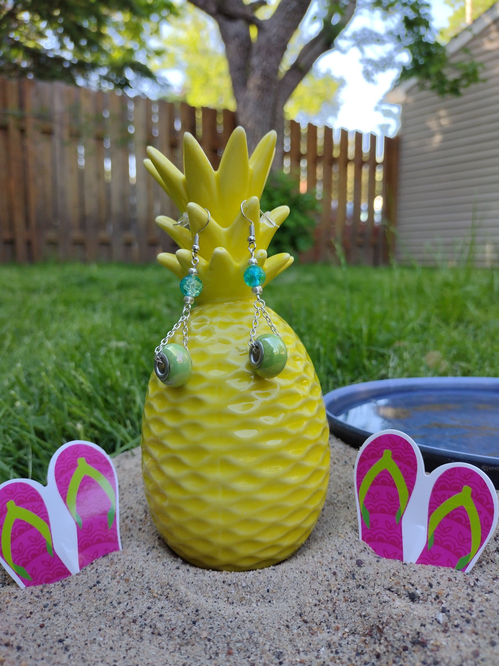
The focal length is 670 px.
### Would the yellow ceramic pineapple make it through a 2.8cm-wide passage?
no

### dist the green ceramic bead at (269, 356) to the pink flip flop paper cutout at (88, 497)?
The real-world distance between the green ceramic bead at (269, 356) and the pink flip flop paper cutout at (88, 497) is approximately 8.8cm.

### Determine the length of the yellow ceramic pineapple.
Lengthwise, the yellow ceramic pineapple comes in at around 14.5cm.

### Which sits in front relative to the camera, the pink flip flop paper cutout at (88, 497) or the green ceramic bead at (269, 356)?
Of the pink flip flop paper cutout at (88, 497) and the green ceramic bead at (269, 356), the lower depth value goes to the green ceramic bead.

### Find the distance between the yellow ceramic pineapple and the camera.
Along the camera's viewing axis, the yellow ceramic pineapple is 21.8cm out.

### The green ceramic bead at (269, 356) width?
The green ceramic bead at (269, 356) has a width of 1.4cm.

